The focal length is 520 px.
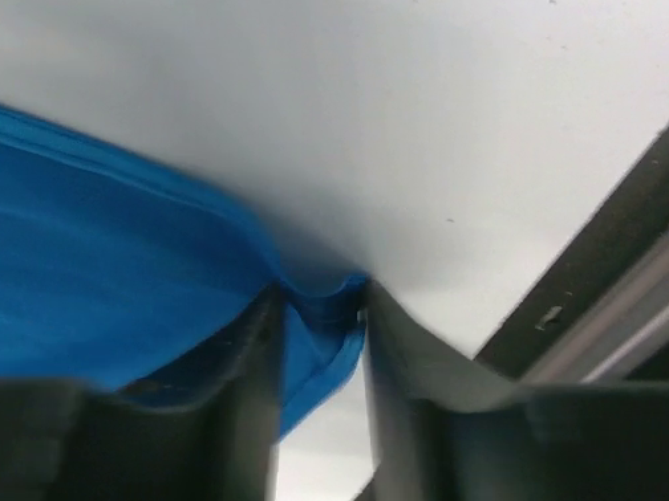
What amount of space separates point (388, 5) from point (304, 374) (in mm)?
117

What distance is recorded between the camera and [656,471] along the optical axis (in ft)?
0.103

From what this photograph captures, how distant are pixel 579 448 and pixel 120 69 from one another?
0.113m

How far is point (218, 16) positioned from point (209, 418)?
8.0cm

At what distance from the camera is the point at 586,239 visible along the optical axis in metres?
0.155

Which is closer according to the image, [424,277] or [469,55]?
[469,55]

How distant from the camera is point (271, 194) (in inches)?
5.24

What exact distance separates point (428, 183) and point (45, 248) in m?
0.104

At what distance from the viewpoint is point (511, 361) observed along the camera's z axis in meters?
0.198

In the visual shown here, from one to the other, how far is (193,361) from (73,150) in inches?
2.64

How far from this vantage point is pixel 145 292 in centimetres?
15.3

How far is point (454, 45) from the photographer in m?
0.107

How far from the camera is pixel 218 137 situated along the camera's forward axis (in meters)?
0.122

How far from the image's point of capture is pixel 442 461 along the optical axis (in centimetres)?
5.7

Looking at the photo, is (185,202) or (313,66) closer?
(313,66)

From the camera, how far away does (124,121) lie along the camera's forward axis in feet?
0.393

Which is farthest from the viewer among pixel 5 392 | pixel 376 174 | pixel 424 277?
pixel 424 277

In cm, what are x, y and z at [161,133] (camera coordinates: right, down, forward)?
(-4.1, -2.8, 12.2)

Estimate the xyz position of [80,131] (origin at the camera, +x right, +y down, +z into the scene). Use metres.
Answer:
(-0.061, -0.029, 0.122)

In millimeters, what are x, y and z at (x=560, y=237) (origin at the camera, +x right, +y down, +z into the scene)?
(60, -4, 138)

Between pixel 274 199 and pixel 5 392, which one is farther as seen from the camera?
pixel 274 199

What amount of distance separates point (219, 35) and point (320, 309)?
80mm

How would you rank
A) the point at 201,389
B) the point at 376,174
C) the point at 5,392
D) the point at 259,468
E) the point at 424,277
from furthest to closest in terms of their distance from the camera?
the point at 424,277
the point at 376,174
the point at 259,468
the point at 201,389
the point at 5,392
